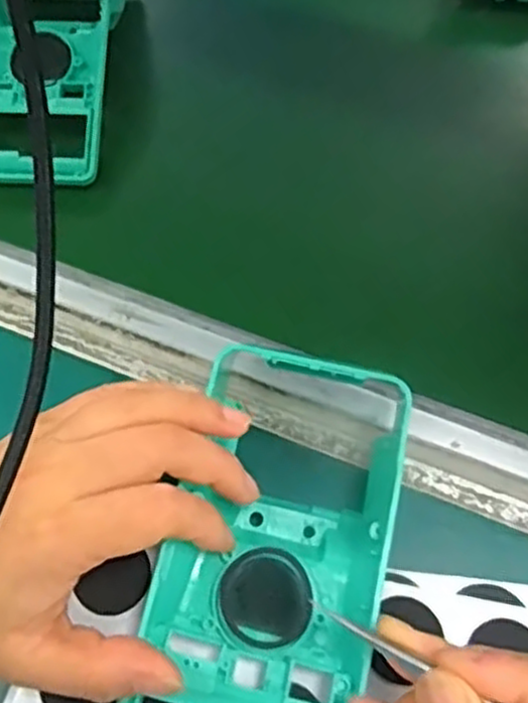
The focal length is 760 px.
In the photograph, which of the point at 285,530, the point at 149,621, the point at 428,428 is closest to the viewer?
the point at 149,621

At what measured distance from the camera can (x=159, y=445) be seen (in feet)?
0.88

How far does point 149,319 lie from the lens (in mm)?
370

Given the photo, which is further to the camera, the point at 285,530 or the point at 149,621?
the point at 285,530

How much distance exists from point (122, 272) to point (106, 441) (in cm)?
16.5

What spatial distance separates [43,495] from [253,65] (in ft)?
1.03

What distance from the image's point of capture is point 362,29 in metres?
0.48

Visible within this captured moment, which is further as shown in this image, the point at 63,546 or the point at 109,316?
the point at 109,316

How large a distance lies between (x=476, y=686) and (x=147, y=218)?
0.29 metres

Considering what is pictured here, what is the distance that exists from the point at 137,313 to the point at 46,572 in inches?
5.97

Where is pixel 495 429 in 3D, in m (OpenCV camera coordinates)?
(0.107, 0.036, 0.355)

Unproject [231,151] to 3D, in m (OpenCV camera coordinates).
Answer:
(-0.019, -0.118, 0.440)

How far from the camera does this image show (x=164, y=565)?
28.0cm

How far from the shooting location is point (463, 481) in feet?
1.11

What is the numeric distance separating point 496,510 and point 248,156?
9.42 inches

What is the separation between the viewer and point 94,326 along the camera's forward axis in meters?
0.37

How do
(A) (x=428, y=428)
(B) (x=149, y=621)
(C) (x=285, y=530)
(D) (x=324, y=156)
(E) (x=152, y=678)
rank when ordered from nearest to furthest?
(E) (x=152, y=678), (B) (x=149, y=621), (C) (x=285, y=530), (A) (x=428, y=428), (D) (x=324, y=156)

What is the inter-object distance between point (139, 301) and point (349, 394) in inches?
4.45

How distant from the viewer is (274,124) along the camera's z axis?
449 mm

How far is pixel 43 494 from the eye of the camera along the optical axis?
256 mm

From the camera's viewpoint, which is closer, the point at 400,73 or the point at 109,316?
the point at 109,316

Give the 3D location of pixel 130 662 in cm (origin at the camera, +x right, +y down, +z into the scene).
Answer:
(-4.3, 10.1, 24.9)

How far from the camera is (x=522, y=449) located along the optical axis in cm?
34.8
